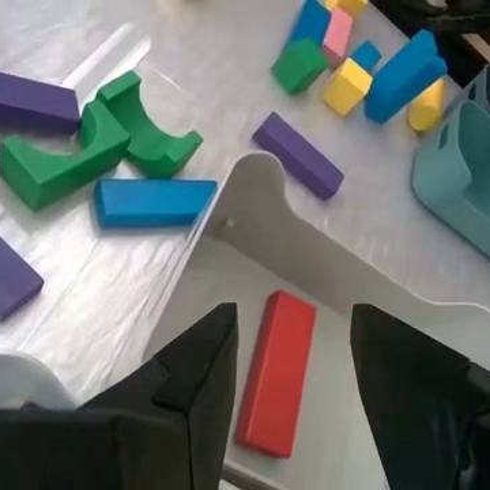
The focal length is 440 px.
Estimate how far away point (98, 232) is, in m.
0.247
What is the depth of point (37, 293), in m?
0.218
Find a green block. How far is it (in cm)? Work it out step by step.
Pixel: (301, 63)
Opposite edges: (280, 84), (318, 46)
Size in pixels = sqrt((318 - 280)**2 + (84 - 46)**2) = 54 px
Real size ~ 4.3 cm
Distance = focal length * real size / size in pixels = 440 * 4.3 / 54 = 35.0 cm
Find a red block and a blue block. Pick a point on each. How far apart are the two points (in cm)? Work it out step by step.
Red block: at (274, 383), depth ~ 24.3 cm
Blue block: at (135, 203), depth ~ 24.7 cm
Gap across the image ~ 12.6 cm
Depth gap = 24.7 - 24.3 = 0.4 cm
Total distance = sqrt(gap across the image**2 + depth gap**2) = sqrt(12.6**2 + 0.4**2) = 12.6 cm
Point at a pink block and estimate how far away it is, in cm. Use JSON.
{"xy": [335, 42], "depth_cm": 42.0}
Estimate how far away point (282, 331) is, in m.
0.258
